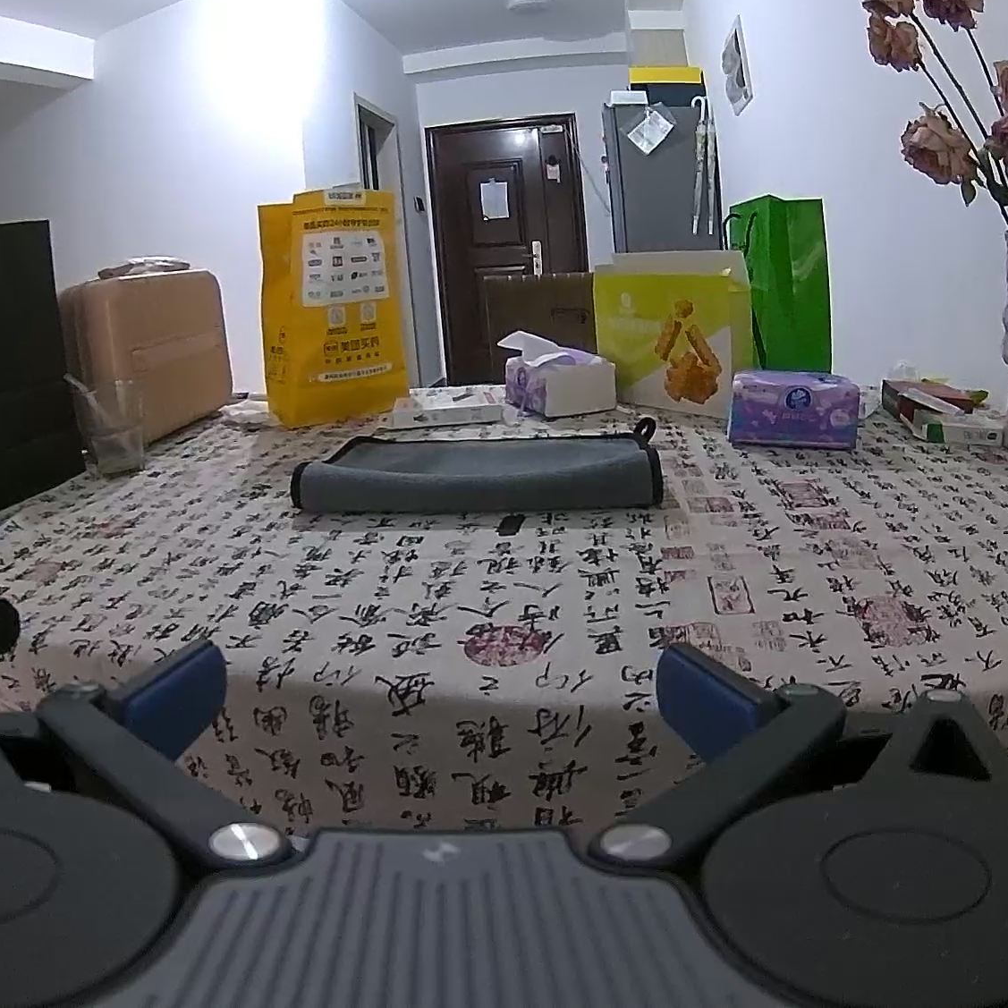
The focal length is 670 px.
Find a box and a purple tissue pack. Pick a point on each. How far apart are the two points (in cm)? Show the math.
Box: pixel (554, 380), depth ≈ 78.2 cm
Purple tissue pack: pixel (777, 408), depth ≈ 59.7 cm
Difference across the image ≈ 20.5 cm
Depth difference = 78.2 − 59.7 = 18.5 cm
Straight-line distance = √(difference across the image² + depth difference²) = √(20.5² + 18.5²) = 27.6 cm
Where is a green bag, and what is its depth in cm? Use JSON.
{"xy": [777, 234], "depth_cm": 69.7}
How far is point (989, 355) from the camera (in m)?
0.745
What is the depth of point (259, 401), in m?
1.067
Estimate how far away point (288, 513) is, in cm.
55.2
